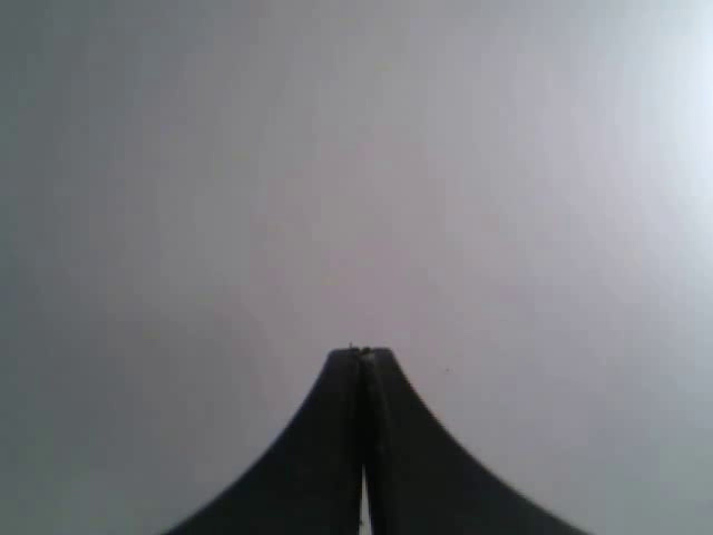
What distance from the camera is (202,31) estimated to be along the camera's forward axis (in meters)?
0.301

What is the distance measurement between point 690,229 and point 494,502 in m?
0.314

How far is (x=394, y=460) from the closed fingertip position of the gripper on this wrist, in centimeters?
4.6

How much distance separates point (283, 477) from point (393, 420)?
0.069 ft

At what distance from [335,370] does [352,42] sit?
9.74 inches

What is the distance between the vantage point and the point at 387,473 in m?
0.073

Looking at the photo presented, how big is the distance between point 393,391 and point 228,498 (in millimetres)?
36

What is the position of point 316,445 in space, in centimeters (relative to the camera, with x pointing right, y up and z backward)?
(-0.5, -2.9, -7.8)

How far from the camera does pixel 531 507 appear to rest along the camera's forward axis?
62 millimetres

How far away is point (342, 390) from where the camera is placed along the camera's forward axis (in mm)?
95

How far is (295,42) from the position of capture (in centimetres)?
30.5

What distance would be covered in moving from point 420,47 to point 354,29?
0.039m

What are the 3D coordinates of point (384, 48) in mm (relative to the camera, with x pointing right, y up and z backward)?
(17, 110, -311)

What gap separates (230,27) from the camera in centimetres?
30.3

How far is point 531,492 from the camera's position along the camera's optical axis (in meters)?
0.295

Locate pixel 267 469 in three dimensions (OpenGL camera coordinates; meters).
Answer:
(-0.011, -0.030, -0.072)

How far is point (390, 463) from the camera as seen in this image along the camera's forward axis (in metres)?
0.074

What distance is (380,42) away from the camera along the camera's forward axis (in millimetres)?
311
